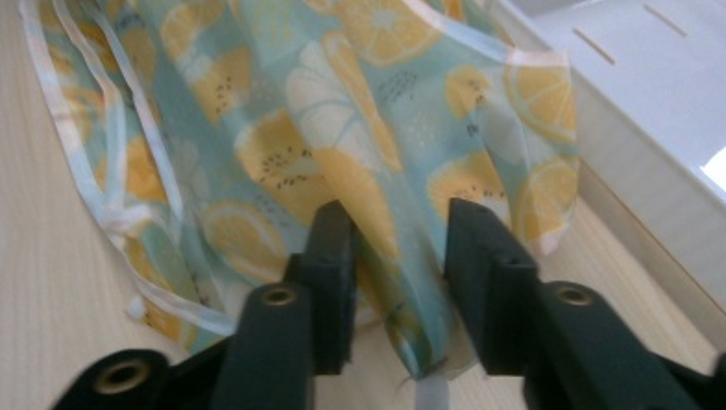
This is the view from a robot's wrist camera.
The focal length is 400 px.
- Give me the direct distance from the surface at [296, 34] to the surface at [37, 91].
- 0.178 m.
- Looking at this photo, what's the depth of the surface at [547, 87]?
- 0.138 m.
- quick q: the surface at [296, 34] under 0.2 m from the cam? (yes/no)
- Yes.
- distance camera the surface at [558, 104]
- 0.140 m.
- Along the camera's viewing axis, how much farther is the surface at [702, 84] than the surface at [137, 72]?
- 0.049 m.
- Tell me how far into the scene the surface at [497, 399] sits, measured from the camera.
- 0.143 m.
- please estimate depth for the surface at [37, 91]
- 0.199 m.
- distance from the surface at [137, 72] to the surface at [558, 104]?
- 0.178 m.
